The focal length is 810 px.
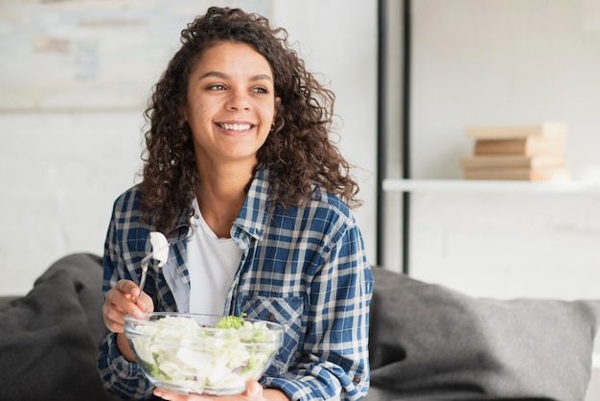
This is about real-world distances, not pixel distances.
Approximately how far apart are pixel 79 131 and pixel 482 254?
133 centimetres

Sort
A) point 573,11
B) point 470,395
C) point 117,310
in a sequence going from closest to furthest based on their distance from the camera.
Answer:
1. point 117,310
2. point 470,395
3. point 573,11

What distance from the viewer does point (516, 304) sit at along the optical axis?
1750mm

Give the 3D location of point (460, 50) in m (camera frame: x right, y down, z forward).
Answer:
(0.47, -0.44, 2.38)

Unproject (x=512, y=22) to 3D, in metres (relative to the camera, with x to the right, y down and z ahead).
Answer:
(0.61, -0.51, 2.32)

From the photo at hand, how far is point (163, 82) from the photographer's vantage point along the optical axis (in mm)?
1595

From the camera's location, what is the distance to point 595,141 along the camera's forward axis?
2236 millimetres

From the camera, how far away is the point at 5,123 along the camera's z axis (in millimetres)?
2633

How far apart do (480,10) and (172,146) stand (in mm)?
1160

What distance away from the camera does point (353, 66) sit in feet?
8.11

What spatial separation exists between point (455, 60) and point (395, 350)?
1.03 m

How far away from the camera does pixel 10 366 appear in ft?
5.12

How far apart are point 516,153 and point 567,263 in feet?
1.42

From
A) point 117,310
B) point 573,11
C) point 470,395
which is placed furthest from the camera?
point 573,11

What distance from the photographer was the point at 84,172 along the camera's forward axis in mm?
2609

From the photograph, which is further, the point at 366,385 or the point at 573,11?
the point at 573,11

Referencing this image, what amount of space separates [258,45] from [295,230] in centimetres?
35

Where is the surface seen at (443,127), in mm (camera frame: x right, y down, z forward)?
(425, -217, 2389)

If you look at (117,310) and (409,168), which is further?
(409,168)

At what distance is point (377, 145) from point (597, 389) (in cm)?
89

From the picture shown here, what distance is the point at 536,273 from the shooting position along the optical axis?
2.34 m

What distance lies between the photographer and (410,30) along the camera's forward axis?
7.83 ft

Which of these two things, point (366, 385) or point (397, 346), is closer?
point (366, 385)
